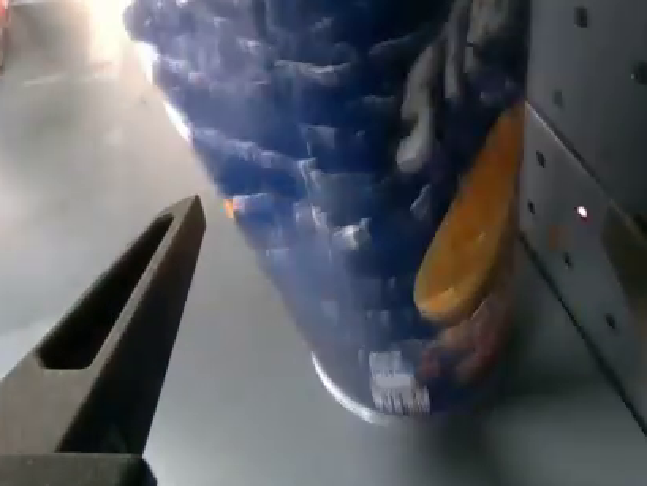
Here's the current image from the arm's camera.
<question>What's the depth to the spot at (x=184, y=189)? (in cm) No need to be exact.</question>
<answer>~26 cm.</answer>
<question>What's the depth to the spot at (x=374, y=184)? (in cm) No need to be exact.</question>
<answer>~9 cm.</answer>
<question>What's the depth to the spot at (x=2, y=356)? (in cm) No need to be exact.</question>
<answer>~21 cm.</answer>
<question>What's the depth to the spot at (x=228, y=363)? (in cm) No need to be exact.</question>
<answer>~21 cm.</answer>
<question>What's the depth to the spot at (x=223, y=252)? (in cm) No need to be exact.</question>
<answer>~24 cm.</answer>
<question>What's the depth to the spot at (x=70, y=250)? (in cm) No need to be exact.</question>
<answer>~24 cm.</answer>
